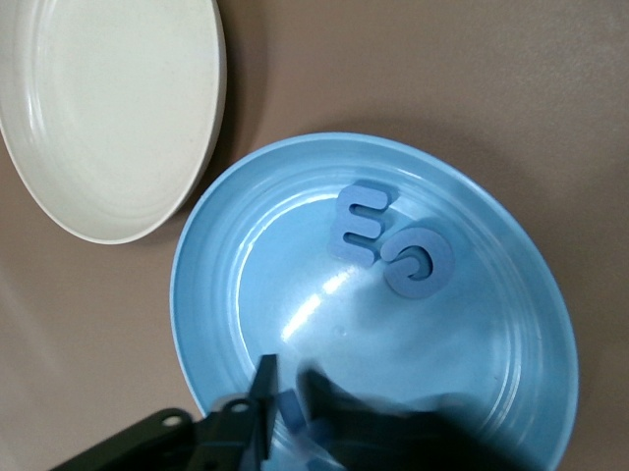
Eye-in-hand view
Horizontally, the blue plate at (260, 287) is offset from the gripper to the left.
Ignoring sideways offset, the blue plate at (260, 287) is ahead of the fingertips along the gripper's axis by 51 millimeters.
